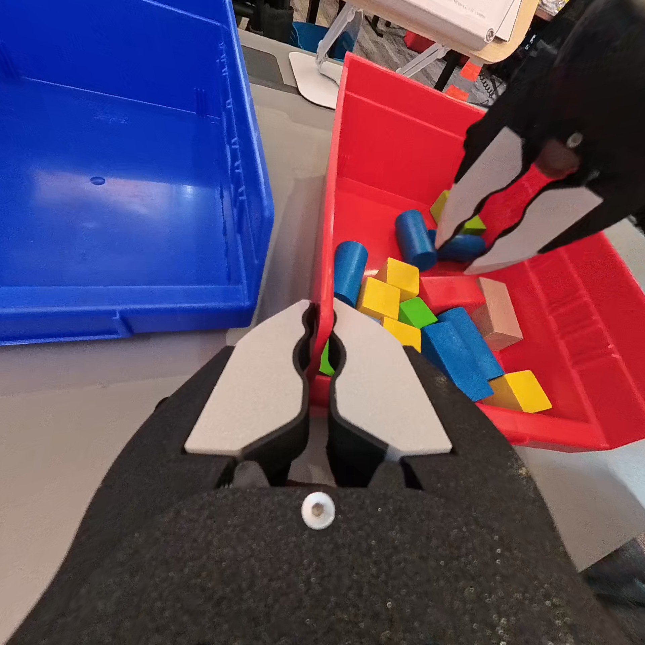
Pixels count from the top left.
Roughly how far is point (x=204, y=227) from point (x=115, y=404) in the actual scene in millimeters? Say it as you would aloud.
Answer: one hundred forty-six millimetres
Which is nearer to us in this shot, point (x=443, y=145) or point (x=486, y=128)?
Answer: point (x=486, y=128)
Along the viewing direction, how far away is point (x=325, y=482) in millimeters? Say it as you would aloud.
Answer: one hundred sixty-two millimetres
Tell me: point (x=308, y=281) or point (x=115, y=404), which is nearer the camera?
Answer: point (x=115, y=404)
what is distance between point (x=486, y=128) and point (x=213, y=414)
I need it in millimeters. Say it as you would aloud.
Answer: two hundred sixteen millimetres
